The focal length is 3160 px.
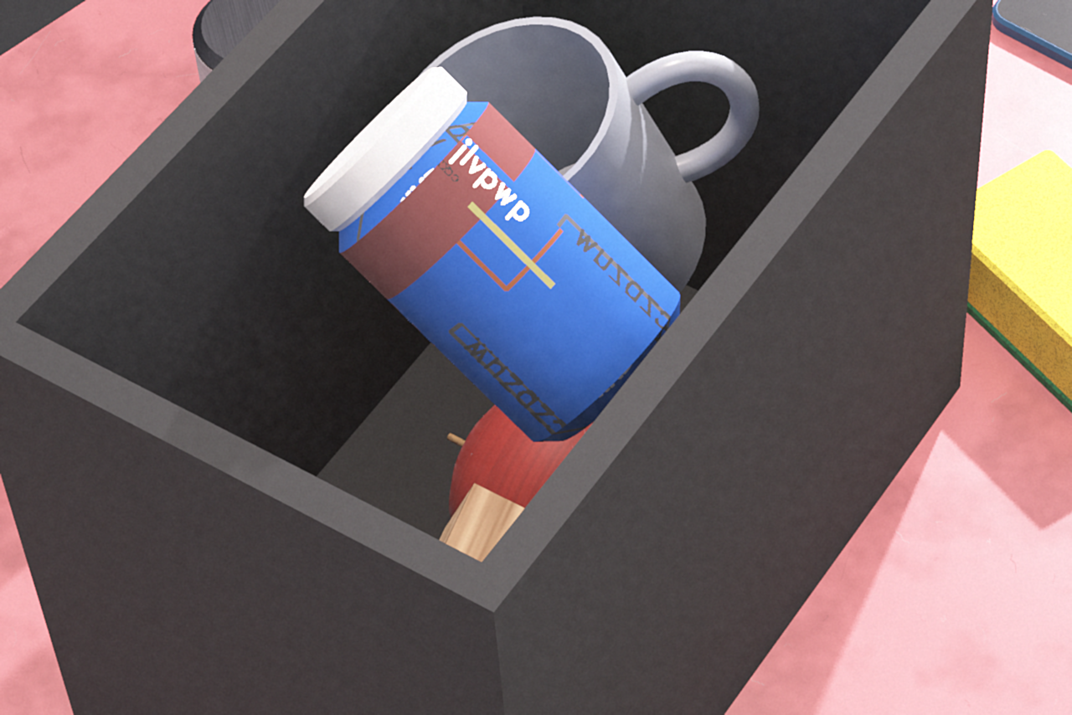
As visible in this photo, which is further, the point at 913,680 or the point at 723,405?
the point at 913,680

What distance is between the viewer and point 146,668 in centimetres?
107.5

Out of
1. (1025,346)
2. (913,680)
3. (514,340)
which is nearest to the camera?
(514,340)

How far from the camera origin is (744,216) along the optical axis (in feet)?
3.945

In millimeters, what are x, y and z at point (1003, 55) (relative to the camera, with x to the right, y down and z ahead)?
(197, -127, 1332)

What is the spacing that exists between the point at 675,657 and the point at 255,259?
0.656ft

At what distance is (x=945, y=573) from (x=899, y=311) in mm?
112

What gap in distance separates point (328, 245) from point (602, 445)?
0.232 meters

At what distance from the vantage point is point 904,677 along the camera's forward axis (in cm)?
113.9

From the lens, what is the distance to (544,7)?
1184 millimetres

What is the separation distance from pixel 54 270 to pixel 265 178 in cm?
11.0

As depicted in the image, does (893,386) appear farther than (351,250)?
Yes

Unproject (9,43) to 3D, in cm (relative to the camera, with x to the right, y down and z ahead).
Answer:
(-41.6, -24.8, 249.7)

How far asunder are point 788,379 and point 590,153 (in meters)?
0.099

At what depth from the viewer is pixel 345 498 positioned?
0.928 m

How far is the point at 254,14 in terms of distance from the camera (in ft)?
3.869

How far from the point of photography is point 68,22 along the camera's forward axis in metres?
1.373

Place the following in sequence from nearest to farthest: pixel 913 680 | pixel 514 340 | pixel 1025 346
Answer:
pixel 514 340 → pixel 913 680 → pixel 1025 346

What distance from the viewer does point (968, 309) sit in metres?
1.241

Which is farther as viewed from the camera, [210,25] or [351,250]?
[210,25]

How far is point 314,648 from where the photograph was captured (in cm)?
98.6

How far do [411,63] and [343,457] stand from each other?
0.167m

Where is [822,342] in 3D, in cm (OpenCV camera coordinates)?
(9.6, -0.5, 105.4)
